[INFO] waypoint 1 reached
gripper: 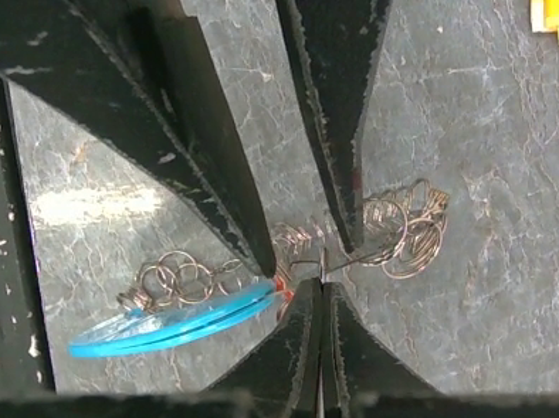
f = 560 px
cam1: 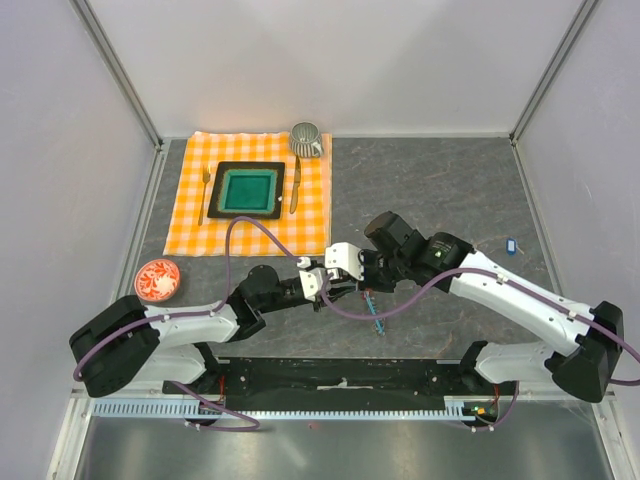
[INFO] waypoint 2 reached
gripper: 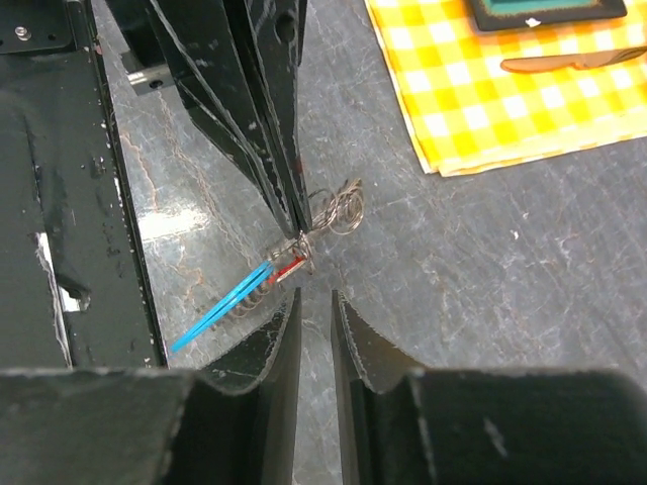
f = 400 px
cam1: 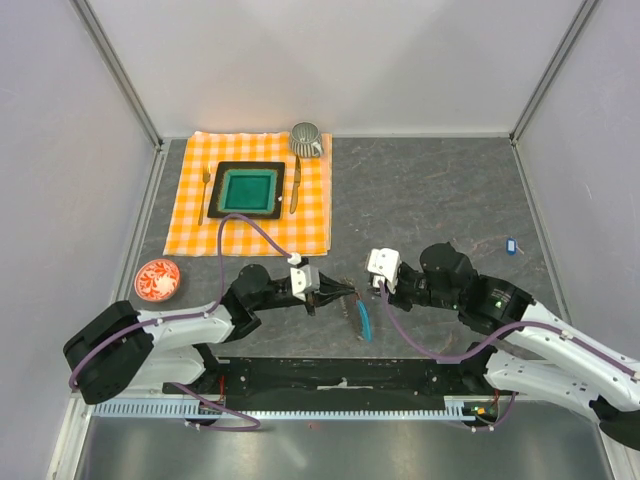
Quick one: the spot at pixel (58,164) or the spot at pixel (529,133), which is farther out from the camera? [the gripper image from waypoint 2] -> The spot at pixel (529,133)
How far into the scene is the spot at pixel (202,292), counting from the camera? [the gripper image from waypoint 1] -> 310 millimeters
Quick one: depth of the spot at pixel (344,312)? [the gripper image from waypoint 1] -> 122 millimeters
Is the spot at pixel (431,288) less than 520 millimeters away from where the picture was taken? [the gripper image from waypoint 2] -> Yes
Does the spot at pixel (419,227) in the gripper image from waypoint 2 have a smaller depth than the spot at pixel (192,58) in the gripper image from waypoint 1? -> No
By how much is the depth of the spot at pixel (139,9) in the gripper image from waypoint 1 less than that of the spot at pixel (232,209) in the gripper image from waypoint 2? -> 258 millimeters
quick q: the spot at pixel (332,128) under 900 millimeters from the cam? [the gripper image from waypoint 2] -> Yes
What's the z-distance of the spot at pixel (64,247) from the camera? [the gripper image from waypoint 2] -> 315 millimeters
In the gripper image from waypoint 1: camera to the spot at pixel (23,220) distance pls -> 294 millimeters
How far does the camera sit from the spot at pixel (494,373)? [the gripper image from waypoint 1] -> 341 millimeters
